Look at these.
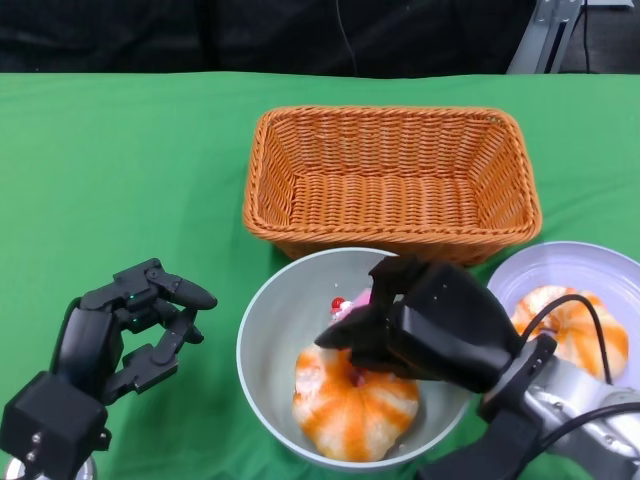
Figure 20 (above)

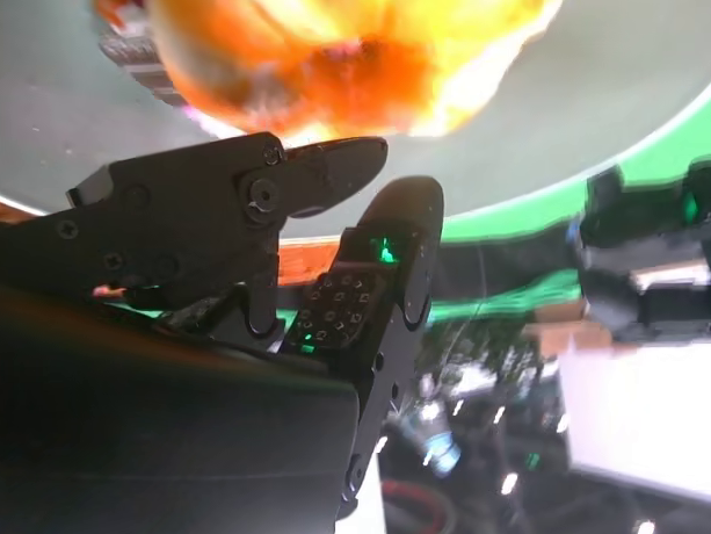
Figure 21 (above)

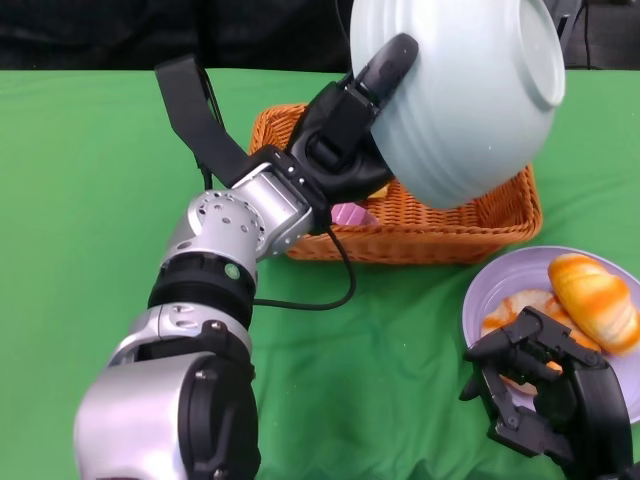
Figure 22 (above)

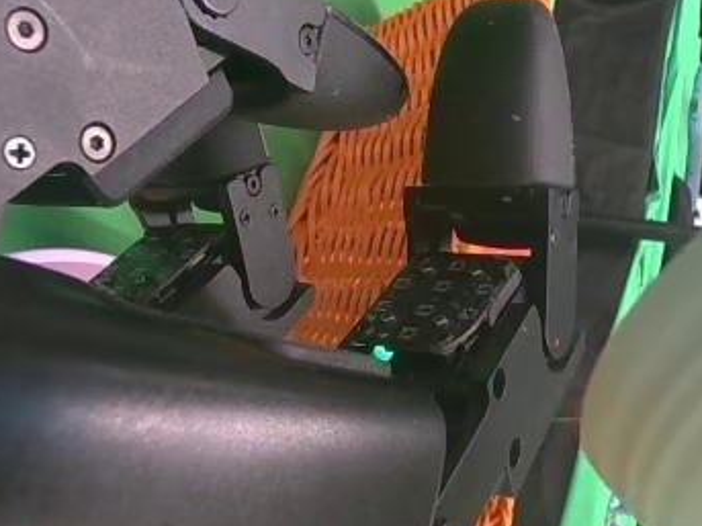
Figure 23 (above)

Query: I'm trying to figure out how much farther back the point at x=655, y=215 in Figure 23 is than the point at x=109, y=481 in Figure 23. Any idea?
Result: Around 89.6 cm, I think.
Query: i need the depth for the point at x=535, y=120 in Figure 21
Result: Roughly 18.5 cm.
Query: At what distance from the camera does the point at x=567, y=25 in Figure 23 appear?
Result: About 104.6 cm.
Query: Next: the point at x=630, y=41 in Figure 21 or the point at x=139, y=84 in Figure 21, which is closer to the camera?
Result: The point at x=630, y=41 in Figure 21 is the nearer one.
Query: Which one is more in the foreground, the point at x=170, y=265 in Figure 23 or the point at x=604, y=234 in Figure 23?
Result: the point at x=170, y=265 in Figure 23
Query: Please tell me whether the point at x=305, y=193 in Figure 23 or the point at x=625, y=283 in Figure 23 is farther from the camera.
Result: The point at x=625, y=283 in Figure 23 is the more distant one.
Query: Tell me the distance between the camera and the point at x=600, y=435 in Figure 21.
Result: Roughly 246.2 cm.
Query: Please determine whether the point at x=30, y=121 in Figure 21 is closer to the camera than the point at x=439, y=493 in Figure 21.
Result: yes
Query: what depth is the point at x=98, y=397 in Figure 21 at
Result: I'd estimate 6.3 cm.
